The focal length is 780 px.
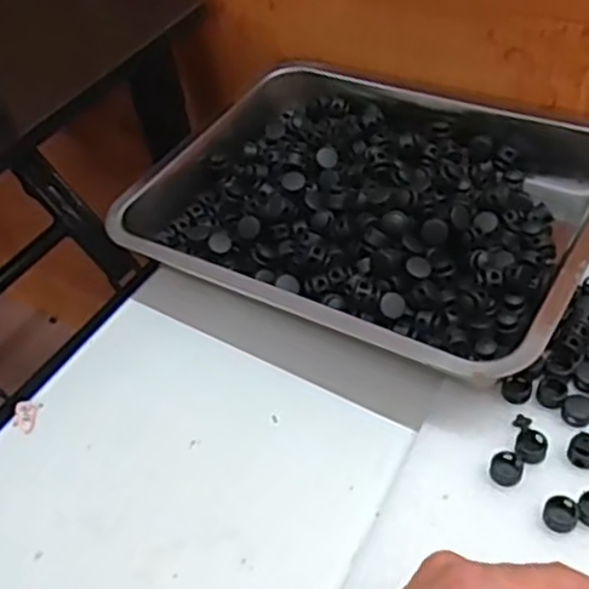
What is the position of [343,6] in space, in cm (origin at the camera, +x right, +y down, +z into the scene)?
(3.9, -22.9, 62.2)

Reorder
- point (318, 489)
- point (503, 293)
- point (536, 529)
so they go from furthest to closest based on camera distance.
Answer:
point (503, 293), point (318, 489), point (536, 529)

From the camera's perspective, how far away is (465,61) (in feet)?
1.953

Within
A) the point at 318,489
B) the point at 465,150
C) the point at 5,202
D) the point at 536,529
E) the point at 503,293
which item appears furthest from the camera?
the point at 5,202

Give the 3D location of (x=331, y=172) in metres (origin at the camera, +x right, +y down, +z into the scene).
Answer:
(0.027, -0.088, 0.561)

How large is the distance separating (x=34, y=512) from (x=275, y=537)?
142 millimetres

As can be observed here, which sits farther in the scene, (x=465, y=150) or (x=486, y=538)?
(x=465, y=150)

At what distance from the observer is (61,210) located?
2.277 ft

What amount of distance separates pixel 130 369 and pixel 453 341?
0.206 m

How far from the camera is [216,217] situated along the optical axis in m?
0.581

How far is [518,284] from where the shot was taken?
1.603 feet

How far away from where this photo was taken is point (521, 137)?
57.9 cm

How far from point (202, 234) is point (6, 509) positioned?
0.222m

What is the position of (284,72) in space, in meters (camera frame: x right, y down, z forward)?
(-0.009, -0.187, 0.658)

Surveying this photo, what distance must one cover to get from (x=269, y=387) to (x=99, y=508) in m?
0.122

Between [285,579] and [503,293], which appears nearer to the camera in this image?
[285,579]

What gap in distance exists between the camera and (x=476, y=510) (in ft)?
1.351

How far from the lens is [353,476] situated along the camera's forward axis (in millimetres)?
443

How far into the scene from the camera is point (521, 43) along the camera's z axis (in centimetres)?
55.7

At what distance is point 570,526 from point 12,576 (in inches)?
11.69

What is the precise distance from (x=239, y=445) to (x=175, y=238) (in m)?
0.176

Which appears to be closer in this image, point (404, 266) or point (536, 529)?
point (536, 529)

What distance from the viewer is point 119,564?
16.73 inches
